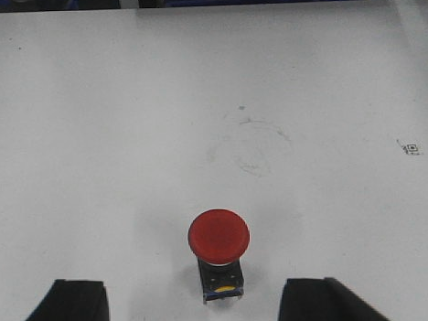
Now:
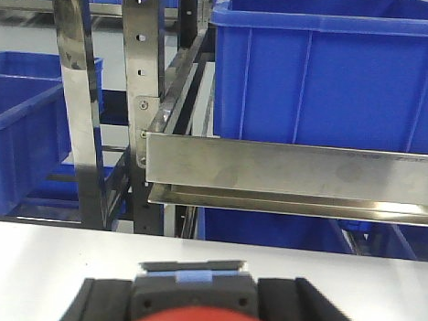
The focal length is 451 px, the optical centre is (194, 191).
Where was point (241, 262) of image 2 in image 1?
moved
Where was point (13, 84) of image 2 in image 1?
out of view
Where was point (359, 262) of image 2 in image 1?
[353, 7]
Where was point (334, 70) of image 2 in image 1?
out of view
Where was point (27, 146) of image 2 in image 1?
out of view
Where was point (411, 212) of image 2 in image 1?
out of view
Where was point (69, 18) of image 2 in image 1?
out of view
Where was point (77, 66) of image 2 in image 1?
out of view
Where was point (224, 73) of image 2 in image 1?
out of view
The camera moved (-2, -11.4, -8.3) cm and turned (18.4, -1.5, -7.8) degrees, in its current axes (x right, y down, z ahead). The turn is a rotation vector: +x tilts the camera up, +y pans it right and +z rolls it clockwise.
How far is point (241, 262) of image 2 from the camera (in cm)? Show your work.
In image 1: it moved, so can't triangulate
Estimated depth ≈ 12.1 cm
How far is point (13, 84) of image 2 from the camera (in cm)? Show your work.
In image 1: out of view, so can't triangulate
Estimated depth ≈ 100.6 cm
